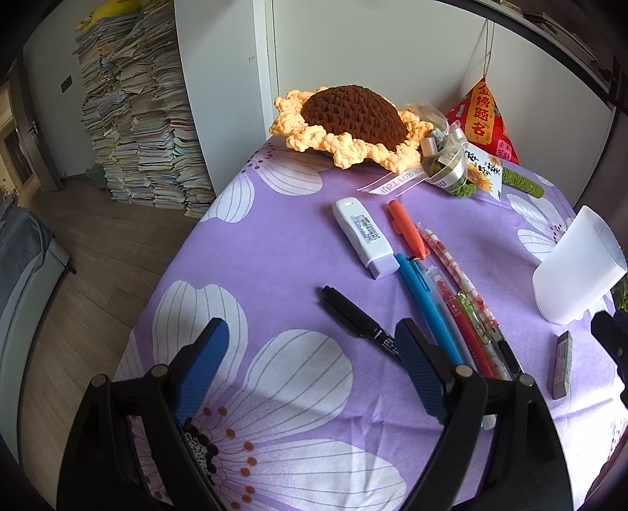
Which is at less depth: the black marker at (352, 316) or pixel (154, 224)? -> The black marker at (352, 316)
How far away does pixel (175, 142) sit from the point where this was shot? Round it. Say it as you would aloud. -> Twenty-eight inches
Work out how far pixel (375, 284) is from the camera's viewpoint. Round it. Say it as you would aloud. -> Seven inches
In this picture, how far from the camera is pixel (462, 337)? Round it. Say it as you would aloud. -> Five inches
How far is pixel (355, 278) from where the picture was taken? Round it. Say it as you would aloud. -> Seven inches
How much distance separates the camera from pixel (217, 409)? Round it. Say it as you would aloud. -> Four inches
